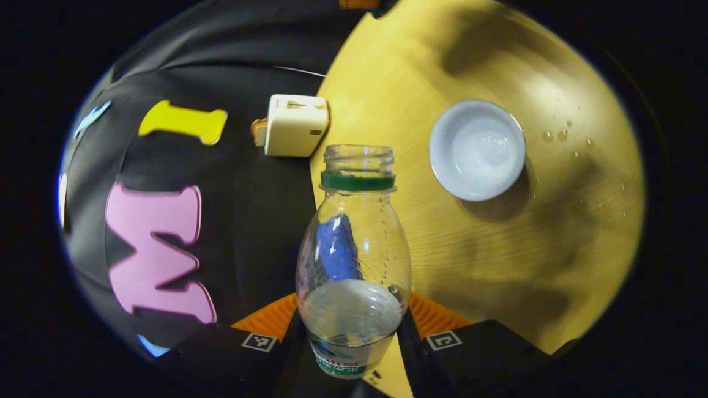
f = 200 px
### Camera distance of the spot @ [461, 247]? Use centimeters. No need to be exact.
19

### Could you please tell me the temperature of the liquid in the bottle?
I'm sorry, but I can't tell the liquid's temperature from a photo.

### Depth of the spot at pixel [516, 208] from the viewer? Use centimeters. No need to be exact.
13

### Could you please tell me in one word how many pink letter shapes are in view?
One

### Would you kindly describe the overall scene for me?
A gripper with orange and black fingers is holding a clear, uncapped bottle over a yellowish wood-grain surface. A small white bowl or cup rests on that surface near some droplets. To the left, a pink letter shape, a yellow letter shape and a small cream-coloured block-like device lie on or beside a dark covering.

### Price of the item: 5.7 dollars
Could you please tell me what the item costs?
The item costs 5.7 dollars.

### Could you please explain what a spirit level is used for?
A spirit level is used to check whether a surface is perfectly horizontal or vertical.

